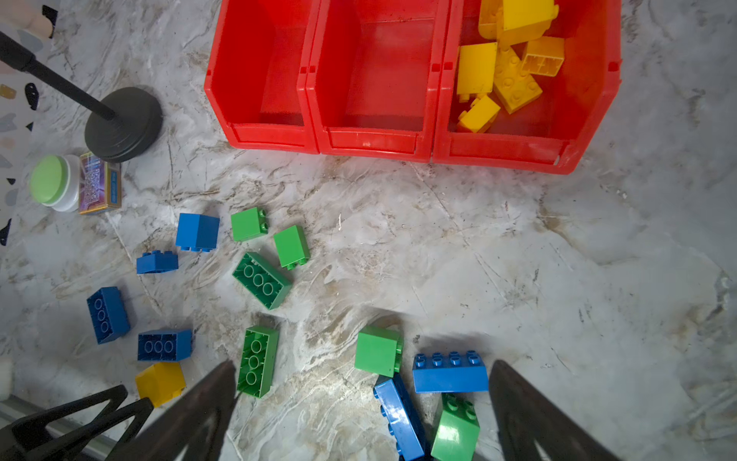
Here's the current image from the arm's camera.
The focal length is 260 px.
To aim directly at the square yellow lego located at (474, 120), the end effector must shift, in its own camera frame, up.
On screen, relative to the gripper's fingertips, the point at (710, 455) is lower.
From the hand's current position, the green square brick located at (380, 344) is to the right.
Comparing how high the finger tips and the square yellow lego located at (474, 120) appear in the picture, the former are lower.
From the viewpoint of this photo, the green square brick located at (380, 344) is 0.246 m away.
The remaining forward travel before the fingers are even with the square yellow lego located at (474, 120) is 0.196 m.
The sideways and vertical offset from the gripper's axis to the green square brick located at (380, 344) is 0.018 m to the right and 0.116 m down.
